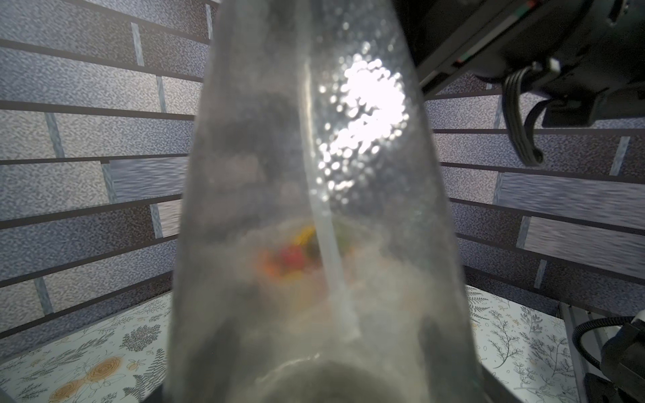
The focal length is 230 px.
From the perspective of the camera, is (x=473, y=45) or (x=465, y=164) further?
(x=465, y=164)

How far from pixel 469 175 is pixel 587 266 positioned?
0.296 meters

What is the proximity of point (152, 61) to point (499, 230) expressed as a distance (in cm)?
89.6

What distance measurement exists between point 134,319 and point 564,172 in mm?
949

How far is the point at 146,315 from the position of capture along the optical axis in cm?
46.3

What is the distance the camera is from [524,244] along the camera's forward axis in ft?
1.822

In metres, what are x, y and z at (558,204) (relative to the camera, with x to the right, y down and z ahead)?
(0.520, 0.008, 0.505)

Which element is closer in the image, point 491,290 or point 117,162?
point 117,162

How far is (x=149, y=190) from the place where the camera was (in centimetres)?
51.4

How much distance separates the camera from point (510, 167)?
0.549 meters

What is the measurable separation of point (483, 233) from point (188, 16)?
0.887 meters

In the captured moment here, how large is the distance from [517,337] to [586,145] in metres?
0.393

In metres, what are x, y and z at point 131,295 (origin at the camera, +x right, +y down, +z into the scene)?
(-0.444, 0.203, 0.515)

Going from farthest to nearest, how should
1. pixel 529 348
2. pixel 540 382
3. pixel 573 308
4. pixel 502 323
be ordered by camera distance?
pixel 573 308 → pixel 502 323 → pixel 529 348 → pixel 540 382

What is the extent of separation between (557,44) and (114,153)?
2.116ft

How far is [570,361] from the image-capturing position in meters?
0.387

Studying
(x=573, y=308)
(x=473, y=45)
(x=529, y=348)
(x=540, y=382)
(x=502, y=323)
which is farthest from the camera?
(x=573, y=308)

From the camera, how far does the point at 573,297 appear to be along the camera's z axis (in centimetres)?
51.7

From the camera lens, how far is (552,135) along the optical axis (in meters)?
0.494

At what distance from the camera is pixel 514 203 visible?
0.555m

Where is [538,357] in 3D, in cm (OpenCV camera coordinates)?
(36.8, 25.6, 39.3)

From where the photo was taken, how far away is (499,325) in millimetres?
460
